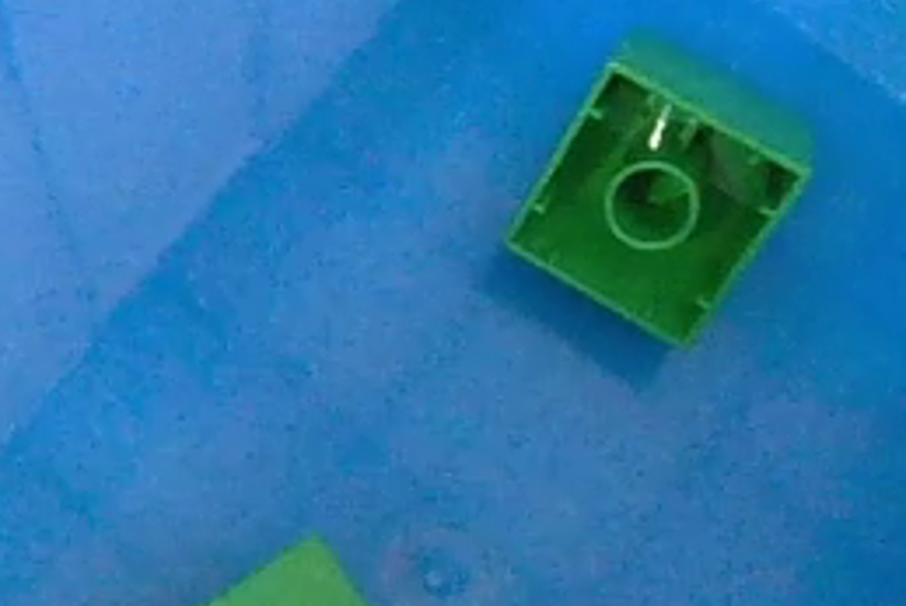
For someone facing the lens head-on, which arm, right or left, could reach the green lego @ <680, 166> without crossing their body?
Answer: left
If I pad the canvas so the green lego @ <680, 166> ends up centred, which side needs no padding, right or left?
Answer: left
